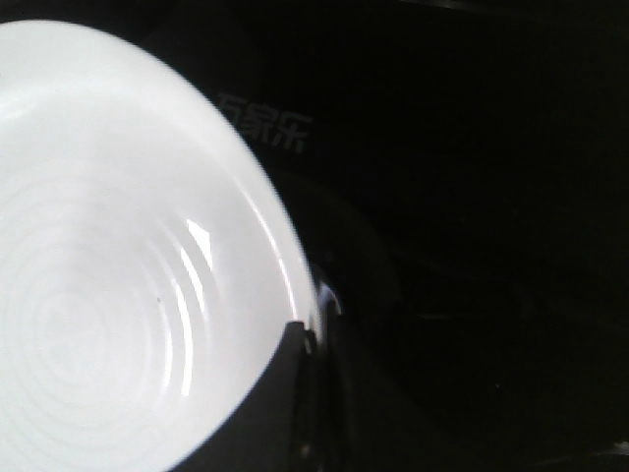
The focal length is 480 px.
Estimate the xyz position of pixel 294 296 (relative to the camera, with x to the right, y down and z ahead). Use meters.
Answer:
(-0.004, 0.019, 0.125)

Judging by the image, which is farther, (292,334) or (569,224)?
(569,224)

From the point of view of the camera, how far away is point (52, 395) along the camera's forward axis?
150 mm

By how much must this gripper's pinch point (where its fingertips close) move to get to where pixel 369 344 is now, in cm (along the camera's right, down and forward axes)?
(1.7, 0.9, 5.0)

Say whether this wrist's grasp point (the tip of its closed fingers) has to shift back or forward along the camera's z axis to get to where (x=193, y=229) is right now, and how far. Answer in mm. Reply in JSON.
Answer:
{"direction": "forward", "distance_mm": 20}

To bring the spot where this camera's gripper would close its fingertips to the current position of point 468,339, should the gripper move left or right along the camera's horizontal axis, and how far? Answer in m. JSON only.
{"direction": "right", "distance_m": 0.048}

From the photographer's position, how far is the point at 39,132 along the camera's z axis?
0.479ft

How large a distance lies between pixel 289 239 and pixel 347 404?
5.6cm

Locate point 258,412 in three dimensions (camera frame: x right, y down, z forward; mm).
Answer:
(-8, 29, 76)

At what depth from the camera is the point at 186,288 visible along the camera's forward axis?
138 millimetres

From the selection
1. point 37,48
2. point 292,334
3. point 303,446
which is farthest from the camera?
point 37,48

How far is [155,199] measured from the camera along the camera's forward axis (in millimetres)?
139

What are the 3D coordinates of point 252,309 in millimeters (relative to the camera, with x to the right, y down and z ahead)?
(-16, 23, 131)

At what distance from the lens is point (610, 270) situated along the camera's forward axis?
0.149 meters

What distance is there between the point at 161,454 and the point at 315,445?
3.49 inches

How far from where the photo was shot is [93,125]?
14.2 cm

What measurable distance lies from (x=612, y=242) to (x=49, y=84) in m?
0.175

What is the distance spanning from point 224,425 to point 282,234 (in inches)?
2.36

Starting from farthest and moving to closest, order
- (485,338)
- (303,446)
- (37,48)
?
(485,338) → (37,48) → (303,446)

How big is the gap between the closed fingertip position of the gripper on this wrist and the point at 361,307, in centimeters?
5.4

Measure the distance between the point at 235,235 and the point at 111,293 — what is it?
0.141ft

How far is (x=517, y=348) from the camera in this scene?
0.154 m

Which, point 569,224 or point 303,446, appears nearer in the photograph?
point 303,446

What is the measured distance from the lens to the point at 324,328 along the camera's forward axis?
10.7 cm

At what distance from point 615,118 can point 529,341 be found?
76mm

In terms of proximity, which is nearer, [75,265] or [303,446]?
[303,446]

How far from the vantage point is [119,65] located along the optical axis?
0.135 meters
